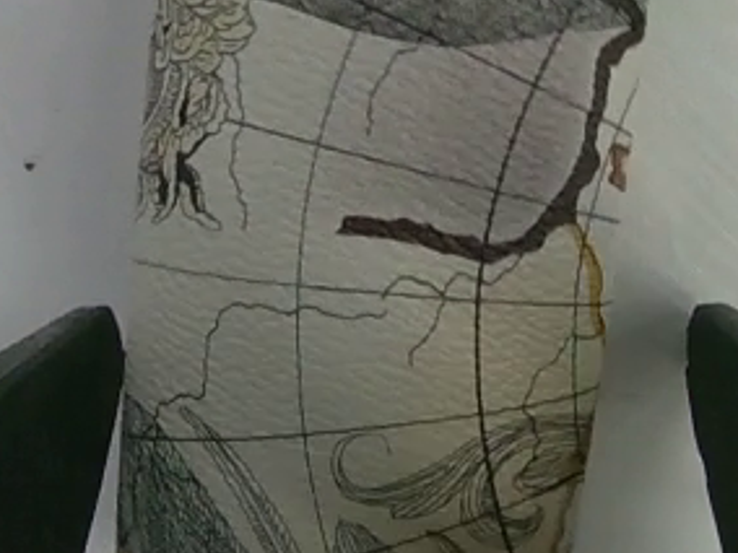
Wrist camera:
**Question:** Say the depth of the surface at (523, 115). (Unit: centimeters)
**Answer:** 11 cm.

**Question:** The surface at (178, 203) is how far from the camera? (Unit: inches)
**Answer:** 5 in.

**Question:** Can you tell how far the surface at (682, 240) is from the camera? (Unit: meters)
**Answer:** 0.14 m.

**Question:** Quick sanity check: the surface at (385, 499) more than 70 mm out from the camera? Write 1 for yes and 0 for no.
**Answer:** 1

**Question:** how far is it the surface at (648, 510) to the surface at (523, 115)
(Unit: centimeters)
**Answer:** 7 cm.

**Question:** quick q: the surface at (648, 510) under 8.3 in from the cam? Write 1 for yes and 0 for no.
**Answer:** 1

